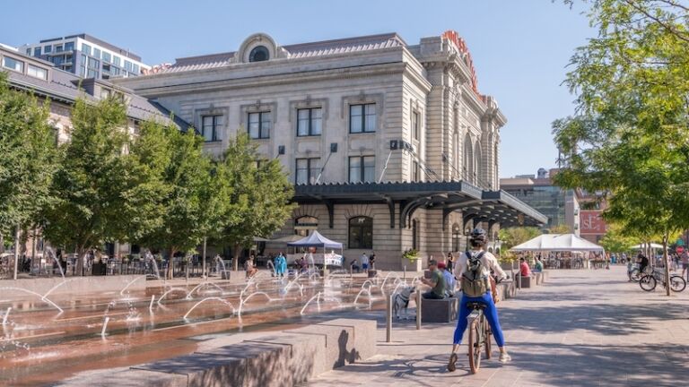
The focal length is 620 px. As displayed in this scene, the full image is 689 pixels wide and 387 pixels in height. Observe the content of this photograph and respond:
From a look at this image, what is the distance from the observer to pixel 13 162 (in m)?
21.9

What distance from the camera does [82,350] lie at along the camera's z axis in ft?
34.1

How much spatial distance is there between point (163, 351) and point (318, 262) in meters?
33.9

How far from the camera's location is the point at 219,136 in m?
56.2

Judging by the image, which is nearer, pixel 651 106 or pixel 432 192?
pixel 651 106

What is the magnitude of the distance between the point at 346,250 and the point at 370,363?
40.2 metres

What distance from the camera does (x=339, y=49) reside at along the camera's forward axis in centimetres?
5447

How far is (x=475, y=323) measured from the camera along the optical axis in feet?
27.9

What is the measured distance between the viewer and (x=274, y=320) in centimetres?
1535

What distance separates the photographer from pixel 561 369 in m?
8.91

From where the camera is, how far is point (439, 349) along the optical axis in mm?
10492

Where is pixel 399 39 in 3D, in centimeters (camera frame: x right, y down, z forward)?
(477, -1330, 5384)

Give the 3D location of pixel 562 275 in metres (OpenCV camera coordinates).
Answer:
(17.23, 6.48, 49.12)

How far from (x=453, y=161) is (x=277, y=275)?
25.2 meters

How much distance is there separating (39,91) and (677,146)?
3612 centimetres

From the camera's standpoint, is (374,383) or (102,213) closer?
(374,383)

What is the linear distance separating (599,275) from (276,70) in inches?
1254

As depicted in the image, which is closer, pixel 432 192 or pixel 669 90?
pixel 669 90

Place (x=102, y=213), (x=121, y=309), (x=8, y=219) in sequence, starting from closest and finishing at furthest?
1. (x=121, y=309)
2. (x=8, y=219)
3. (x=102, y=213)

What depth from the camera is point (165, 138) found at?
1271 inches

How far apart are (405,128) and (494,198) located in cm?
884

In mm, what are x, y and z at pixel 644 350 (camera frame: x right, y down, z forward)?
(5222, 2740, 10836)

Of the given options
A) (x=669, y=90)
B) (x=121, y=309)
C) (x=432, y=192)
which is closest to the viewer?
(x=669, y=90)
